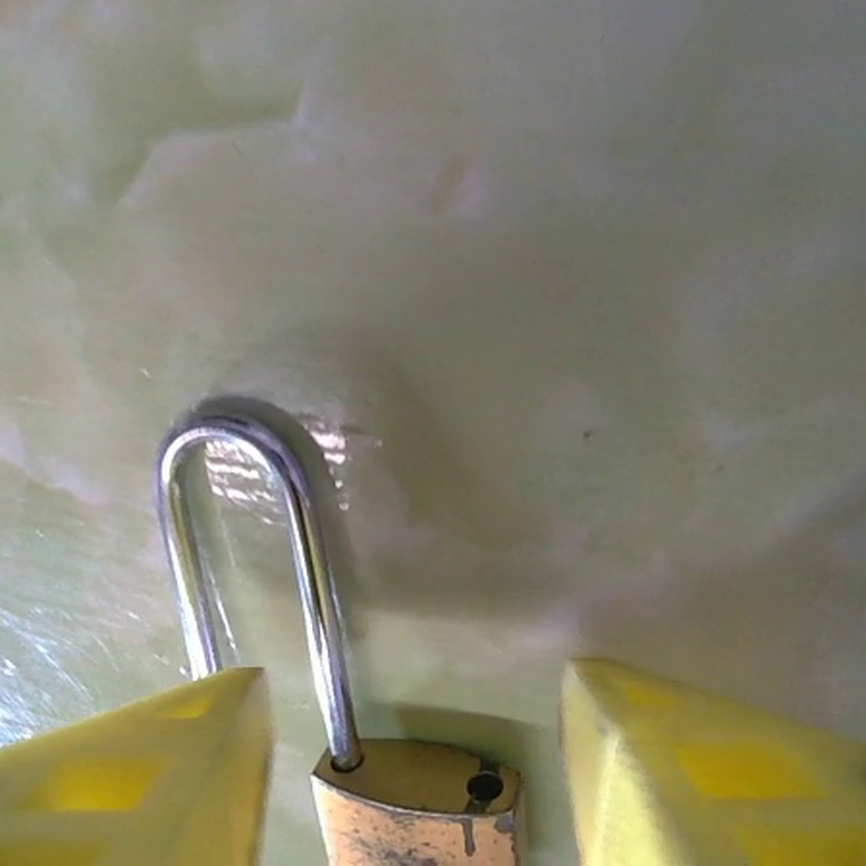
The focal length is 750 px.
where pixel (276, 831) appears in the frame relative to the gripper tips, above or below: below
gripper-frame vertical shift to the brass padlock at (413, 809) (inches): down by 0.8
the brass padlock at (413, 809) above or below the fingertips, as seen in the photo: below
